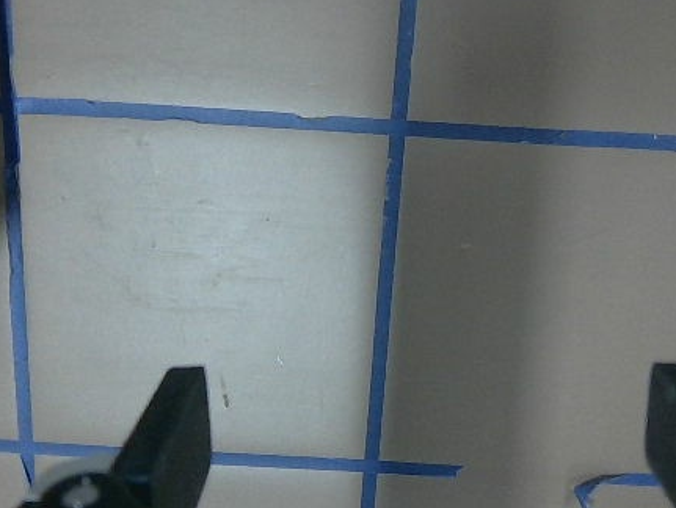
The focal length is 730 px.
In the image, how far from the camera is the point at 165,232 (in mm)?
475

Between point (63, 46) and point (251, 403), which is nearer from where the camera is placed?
point (63, 46)

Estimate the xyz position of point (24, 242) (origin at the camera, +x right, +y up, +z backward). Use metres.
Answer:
(-0.201, 0.008, -0.481)

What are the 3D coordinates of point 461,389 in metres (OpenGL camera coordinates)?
(0.084, -0.091, -0.497)

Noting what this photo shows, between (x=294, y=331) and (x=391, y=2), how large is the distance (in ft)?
0.718

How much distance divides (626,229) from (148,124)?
308mm

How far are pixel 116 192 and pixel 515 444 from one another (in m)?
0.314

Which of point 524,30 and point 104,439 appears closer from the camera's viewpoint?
point 524,30

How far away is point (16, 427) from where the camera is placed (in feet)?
1.711

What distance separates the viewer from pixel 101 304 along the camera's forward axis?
492mm

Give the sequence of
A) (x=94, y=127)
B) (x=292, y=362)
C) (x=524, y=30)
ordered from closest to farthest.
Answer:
1. (x=524, y=30)
2. (x=94, y=127)
3. (x=292, y=362)

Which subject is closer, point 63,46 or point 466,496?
point 63,46

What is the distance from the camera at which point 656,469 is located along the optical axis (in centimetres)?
14.0

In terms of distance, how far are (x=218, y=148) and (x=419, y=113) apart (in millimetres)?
126

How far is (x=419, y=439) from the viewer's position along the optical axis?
1.673 ft

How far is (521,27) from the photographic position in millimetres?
426

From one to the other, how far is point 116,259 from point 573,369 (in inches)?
12.14

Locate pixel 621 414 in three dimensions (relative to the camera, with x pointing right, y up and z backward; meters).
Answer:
(0.193, -0.109, -0.497)

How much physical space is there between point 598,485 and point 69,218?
399 mm

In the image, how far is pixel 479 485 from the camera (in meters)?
0.518

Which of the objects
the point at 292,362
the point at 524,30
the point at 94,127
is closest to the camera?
the point at 524,30

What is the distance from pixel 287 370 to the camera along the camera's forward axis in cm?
49.9

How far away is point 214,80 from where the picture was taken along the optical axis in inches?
17.50
